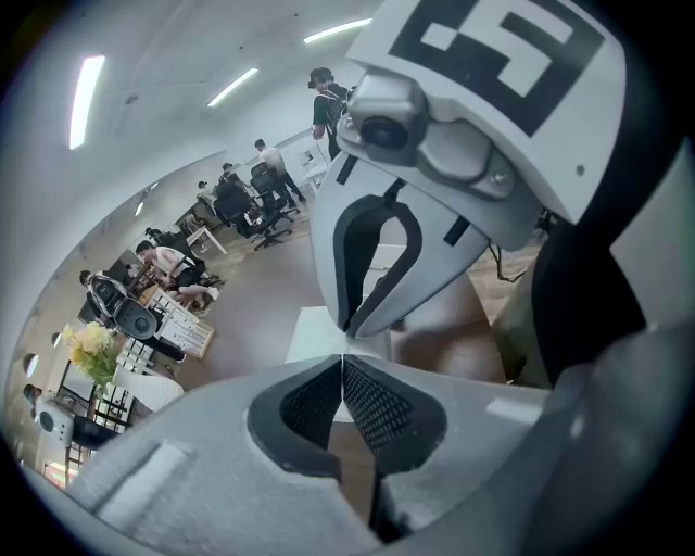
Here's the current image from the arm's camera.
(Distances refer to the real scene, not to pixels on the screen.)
Please estimate how far the spot at pixel (425, 313) lies from the spot at pixel (382, 141).
About 27.6 centimetres

Now find how far the spot at pixel (242, 277) is from the spot at pixel (207, 174).
About 511.5 centimetres

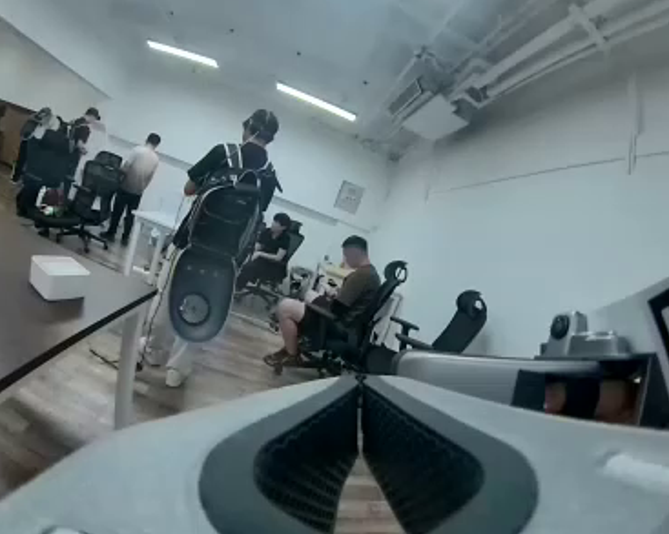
Please estimate how far the spot at pixel (170, 392) lies from the spot at pixel (498, 166).
About 314.0 centimetres

Now find how far the spot at pixel (400, 59) is from the spot at pixel (283, 367).
About 350.1 centimetres

